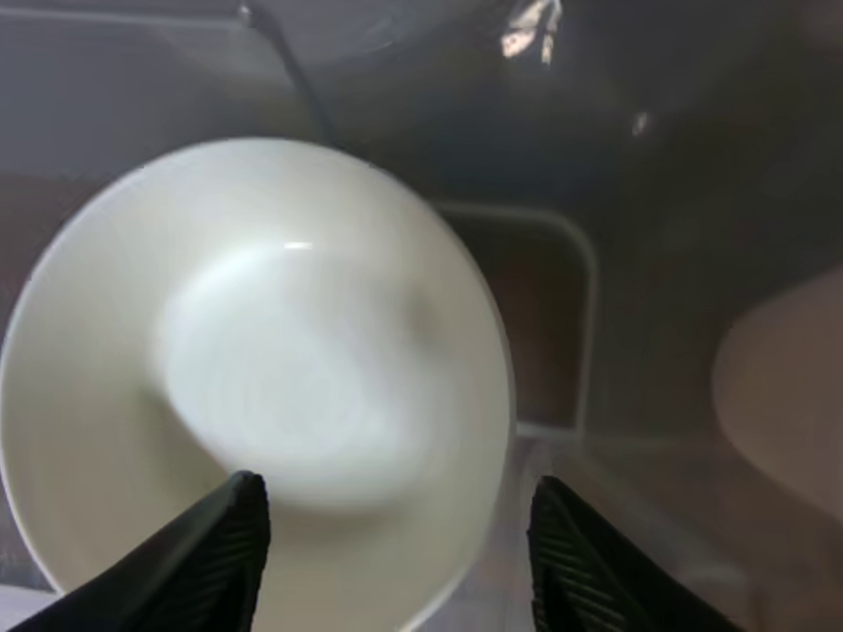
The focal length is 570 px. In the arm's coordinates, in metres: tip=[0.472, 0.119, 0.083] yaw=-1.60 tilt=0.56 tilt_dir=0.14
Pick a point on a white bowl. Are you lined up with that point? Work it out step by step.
White bowl: pixel (259, 371)
Going straight down, the gripper lands at: (417, 464)
Gap right in the picture ≈ -0.048 m
Gap up in the picture ≈ 0.027 m
Picture right, in the arm's axes = (cos(yaw), sin(yaw)) = (cos(-1.60), sin(-1.60)) = (-0.029, -1.000)
Picture up, in the arm's axes = (-sin(yaw), cos(yaw)) = (1.000, -0.029)
Move = gap right · picture right + gap up · picture up = -0.048 · (-0.029, -1.000) + 0.027 · (1.000, -0.029) = (0.028, 0.047) m
Goal = tip + move = (0.472, 0.119) + (0.028, 0.047) = (0.500, 0.166) m
Length of the move = √(0.028² + 0.047²) = 0.055 m
Lined up (within 0.02 m)? 0.055 ≥ 0.02, so no
